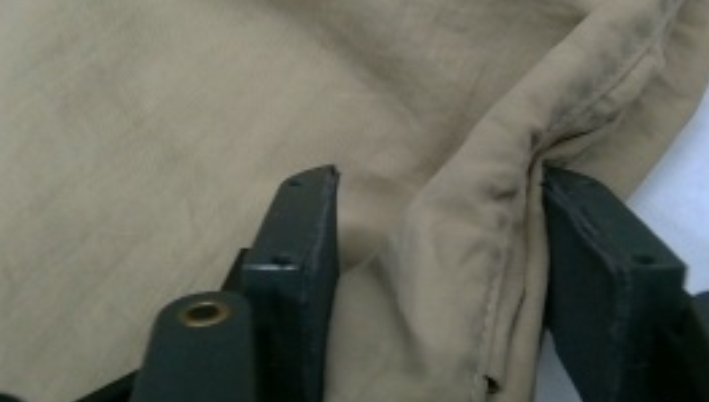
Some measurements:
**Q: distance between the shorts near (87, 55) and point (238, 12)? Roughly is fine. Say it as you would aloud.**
three centimetres

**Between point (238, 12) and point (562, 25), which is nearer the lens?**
point (562, 25)

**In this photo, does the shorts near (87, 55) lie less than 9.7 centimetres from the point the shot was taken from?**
no

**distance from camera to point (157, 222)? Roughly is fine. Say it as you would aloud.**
ten centimetres

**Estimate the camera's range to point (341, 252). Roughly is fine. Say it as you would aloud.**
ten centimetres

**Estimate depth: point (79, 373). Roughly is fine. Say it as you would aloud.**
nine centimetres

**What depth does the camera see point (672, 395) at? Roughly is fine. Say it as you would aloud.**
seven centimetres

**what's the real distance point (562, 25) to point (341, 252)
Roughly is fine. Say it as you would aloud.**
six centimetres

